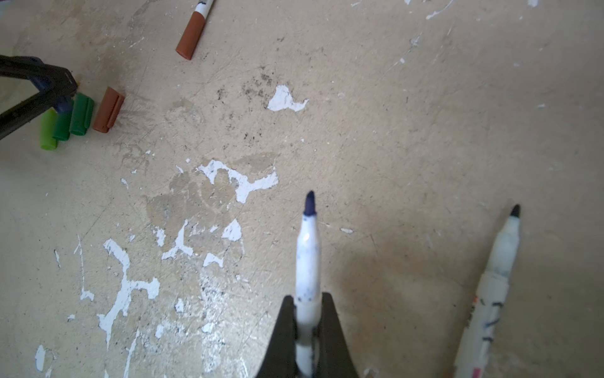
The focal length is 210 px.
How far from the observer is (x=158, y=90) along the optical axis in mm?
202

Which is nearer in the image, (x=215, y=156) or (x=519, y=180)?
(x=519, y=180)

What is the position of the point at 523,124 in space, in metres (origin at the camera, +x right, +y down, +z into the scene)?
(0.121, -0.032, 0.115)

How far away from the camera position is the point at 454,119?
4.94 inches

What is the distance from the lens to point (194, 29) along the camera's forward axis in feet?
0.640

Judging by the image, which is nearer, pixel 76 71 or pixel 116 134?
pixel 116 134

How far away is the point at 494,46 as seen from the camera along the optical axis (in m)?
0.128

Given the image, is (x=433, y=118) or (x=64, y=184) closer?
(x=433, y=118)

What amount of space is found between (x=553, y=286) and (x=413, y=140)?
3.56 inches

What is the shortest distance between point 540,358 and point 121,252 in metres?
0.264

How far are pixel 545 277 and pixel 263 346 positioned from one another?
0.148 m

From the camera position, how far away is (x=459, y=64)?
0.432 ft

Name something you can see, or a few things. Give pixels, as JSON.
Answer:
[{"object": "bare blue marker", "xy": [307, 249]}]

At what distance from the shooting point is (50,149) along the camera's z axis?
22.5 cm

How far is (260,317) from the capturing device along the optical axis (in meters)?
0.131

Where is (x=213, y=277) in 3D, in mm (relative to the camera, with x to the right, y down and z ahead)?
(-60, 57, 145)

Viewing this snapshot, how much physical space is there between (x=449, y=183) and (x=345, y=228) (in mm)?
62

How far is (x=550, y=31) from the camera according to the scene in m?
0.122
